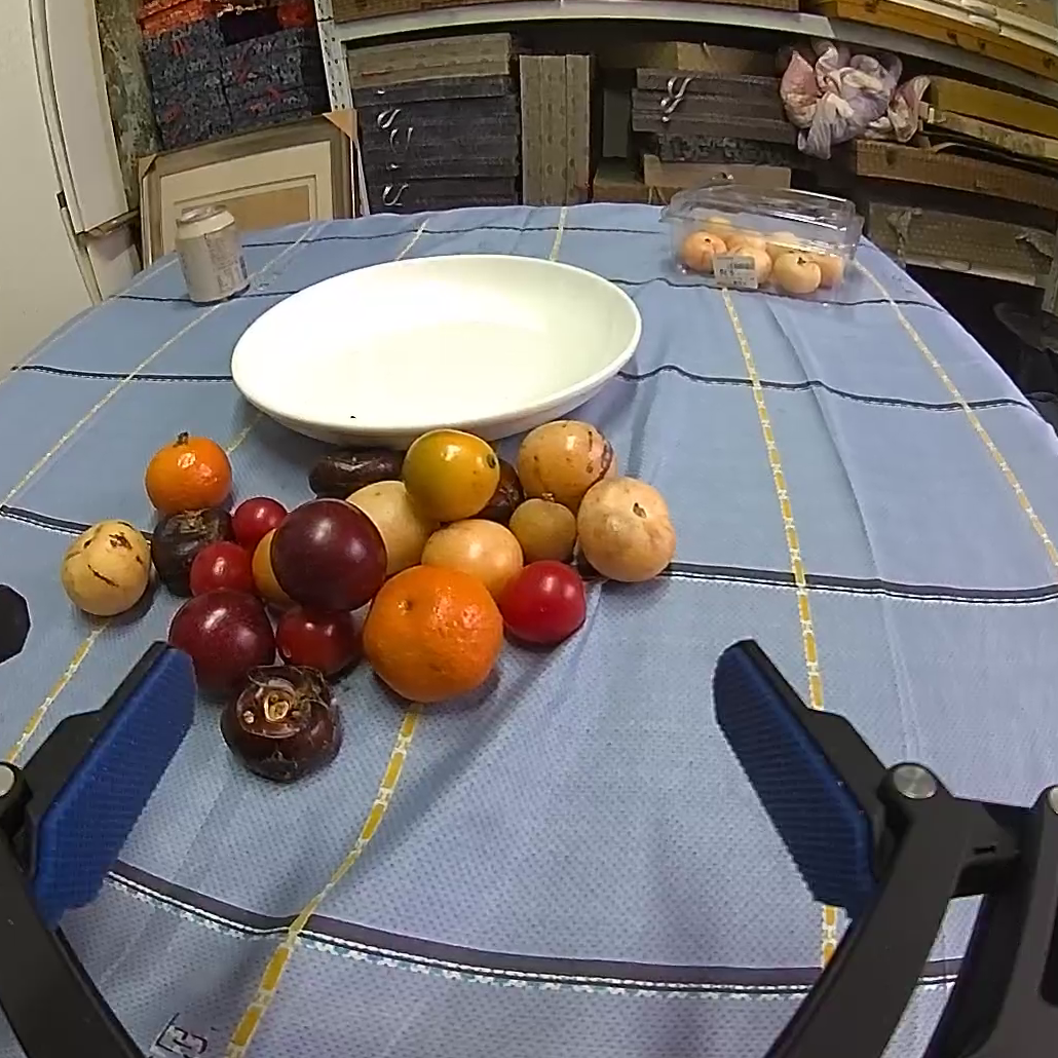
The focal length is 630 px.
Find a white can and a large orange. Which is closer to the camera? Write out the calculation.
White can: at (208, 238), depth ≈ 55.2 cm
Large orange: at (430, 637), depth ≈ 20.1 cm
Compare the depths: 20.1 < 55.2
Closer to the camera: large orange
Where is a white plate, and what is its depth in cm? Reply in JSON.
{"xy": [488, 344], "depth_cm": 42.9}
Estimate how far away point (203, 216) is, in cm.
55.2
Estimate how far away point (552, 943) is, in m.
0.14
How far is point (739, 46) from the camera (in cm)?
114.7
